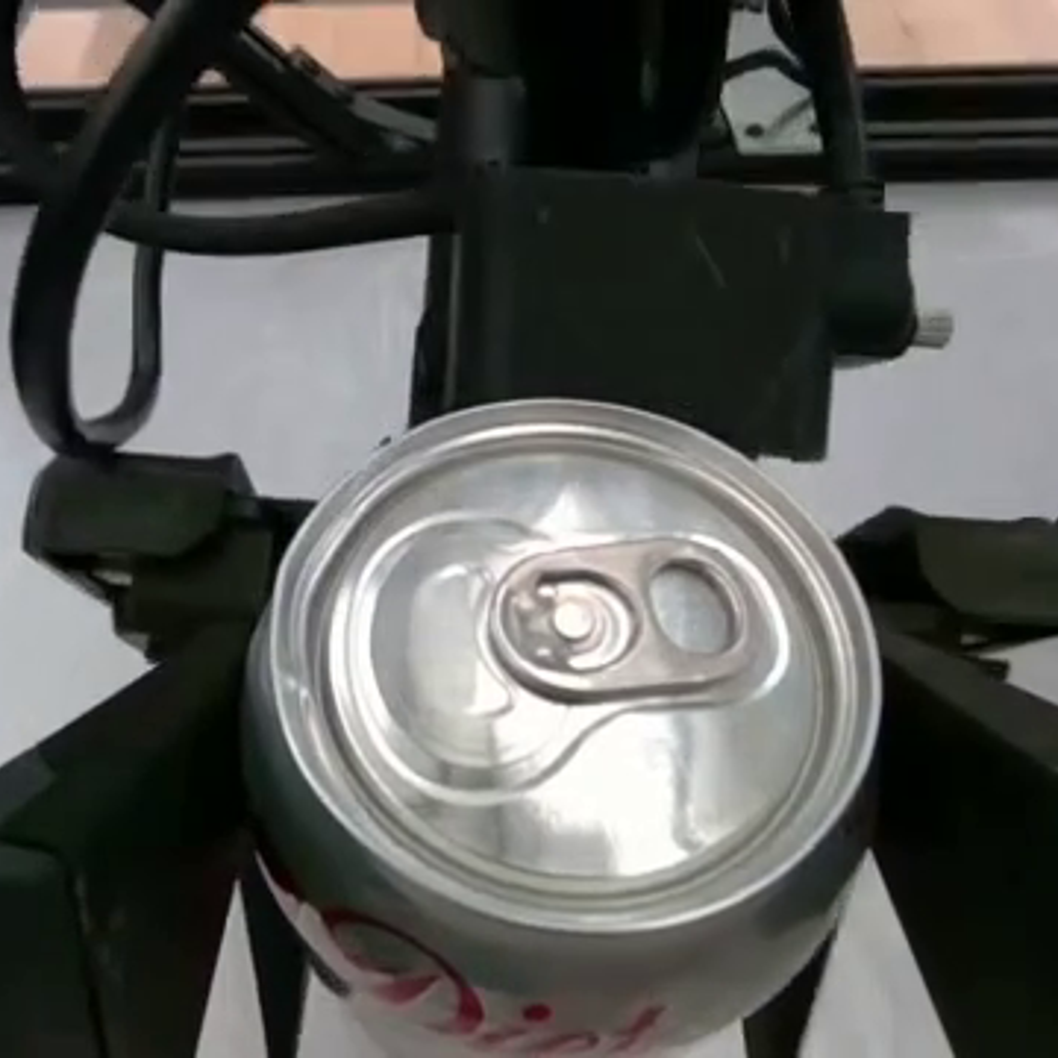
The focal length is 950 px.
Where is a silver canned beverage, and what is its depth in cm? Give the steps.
Pixel: (562, 680)
Endpoints: (247, 732), (876, 722)
Apparent size = √((876 − 247)² + (732 − 722)²) = 629 px
True size ≈ 5.6 cm
Distance from the camera = focal length × true size ÷ apparent size = 950 × 5.6 ÷ 629 = 8.5 cm
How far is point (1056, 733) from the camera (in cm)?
7.7
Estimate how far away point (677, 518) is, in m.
0.09
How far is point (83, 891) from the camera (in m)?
0.06
